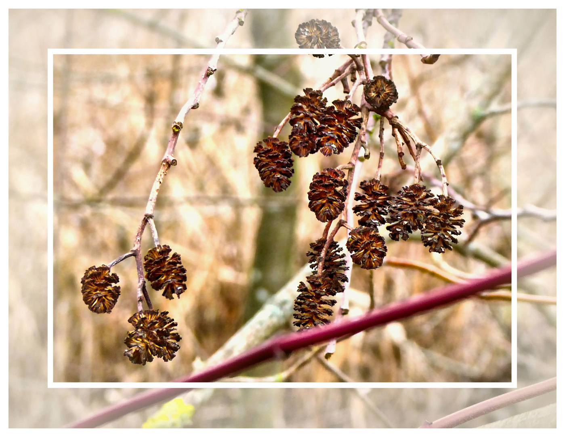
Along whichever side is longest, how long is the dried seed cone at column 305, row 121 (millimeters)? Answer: 22 mm
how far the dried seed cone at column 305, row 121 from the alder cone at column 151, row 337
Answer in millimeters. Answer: 86 mm
